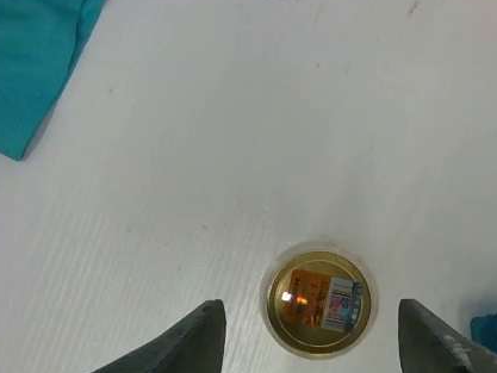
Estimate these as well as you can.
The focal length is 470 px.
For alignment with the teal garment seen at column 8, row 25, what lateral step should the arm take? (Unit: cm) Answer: left by 16
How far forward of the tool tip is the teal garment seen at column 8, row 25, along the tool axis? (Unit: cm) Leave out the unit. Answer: 17
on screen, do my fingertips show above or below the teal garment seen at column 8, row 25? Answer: below
